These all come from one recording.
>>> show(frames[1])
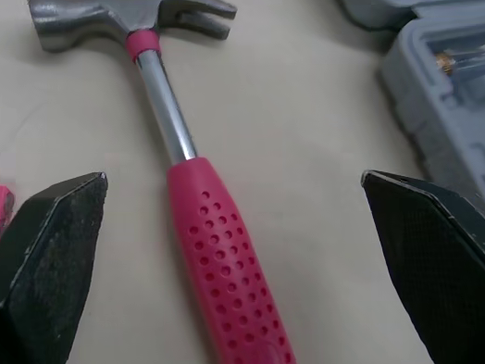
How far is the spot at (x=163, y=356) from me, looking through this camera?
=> 10 centimeters
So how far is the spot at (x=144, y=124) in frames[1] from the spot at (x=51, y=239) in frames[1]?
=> 7 centimeters
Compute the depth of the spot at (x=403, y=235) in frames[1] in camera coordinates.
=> 8 centimeters
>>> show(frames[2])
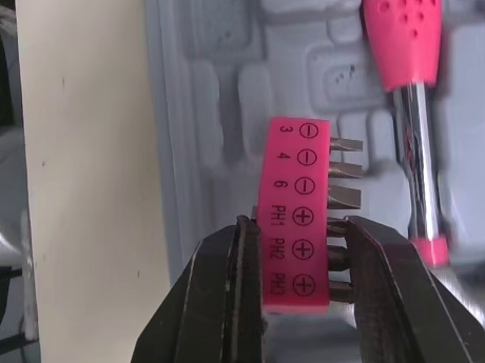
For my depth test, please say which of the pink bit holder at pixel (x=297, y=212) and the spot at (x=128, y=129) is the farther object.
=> The spot at (x=128, y=129)
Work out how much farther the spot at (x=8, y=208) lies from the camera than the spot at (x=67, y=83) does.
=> 12 centimeters
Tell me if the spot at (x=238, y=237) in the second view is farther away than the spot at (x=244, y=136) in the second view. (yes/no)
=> No
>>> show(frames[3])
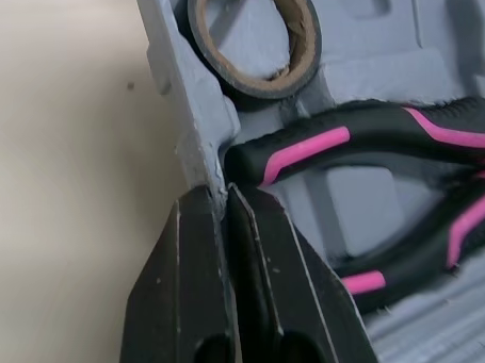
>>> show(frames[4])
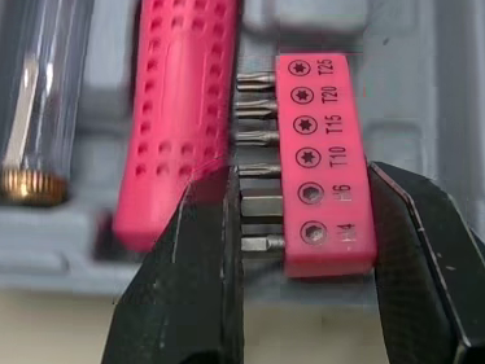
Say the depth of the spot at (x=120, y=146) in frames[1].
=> 12 centimeters
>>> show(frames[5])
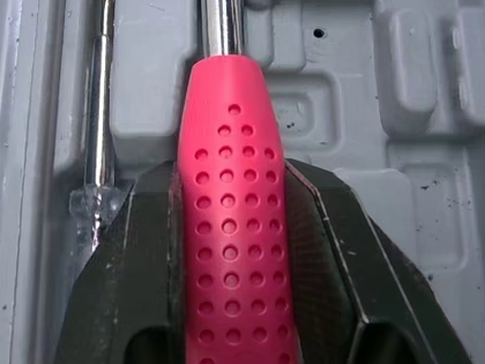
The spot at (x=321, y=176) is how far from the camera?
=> 9 centimeters
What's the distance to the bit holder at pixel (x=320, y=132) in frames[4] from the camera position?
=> 10 centimeters
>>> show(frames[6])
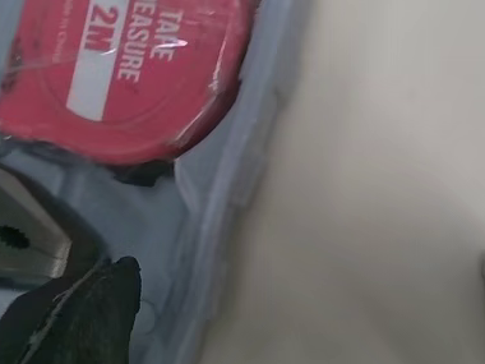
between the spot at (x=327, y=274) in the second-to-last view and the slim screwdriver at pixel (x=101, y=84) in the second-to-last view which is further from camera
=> The slim screwdriver at pixel (x=101, y=84) in the second-to-last view
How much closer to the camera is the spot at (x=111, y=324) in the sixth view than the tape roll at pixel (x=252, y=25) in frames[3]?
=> 3 centimeters
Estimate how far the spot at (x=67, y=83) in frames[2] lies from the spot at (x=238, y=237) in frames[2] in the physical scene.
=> 9 centimeters
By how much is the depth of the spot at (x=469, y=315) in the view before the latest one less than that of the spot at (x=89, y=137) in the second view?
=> 4 centimeters
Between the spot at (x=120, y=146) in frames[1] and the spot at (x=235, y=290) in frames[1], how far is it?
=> 6 centimeters
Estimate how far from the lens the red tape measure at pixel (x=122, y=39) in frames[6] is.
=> 10 centimeters
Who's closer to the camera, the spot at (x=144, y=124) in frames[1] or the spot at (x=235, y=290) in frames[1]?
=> The spot at (x=235, y=290) in frames[1]
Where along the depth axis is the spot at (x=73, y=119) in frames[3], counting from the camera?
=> 12 centimeters
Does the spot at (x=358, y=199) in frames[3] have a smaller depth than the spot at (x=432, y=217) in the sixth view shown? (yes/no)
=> No
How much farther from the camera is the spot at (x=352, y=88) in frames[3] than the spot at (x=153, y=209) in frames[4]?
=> 3 centimeters
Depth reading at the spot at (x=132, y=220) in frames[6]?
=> 11 centimeters
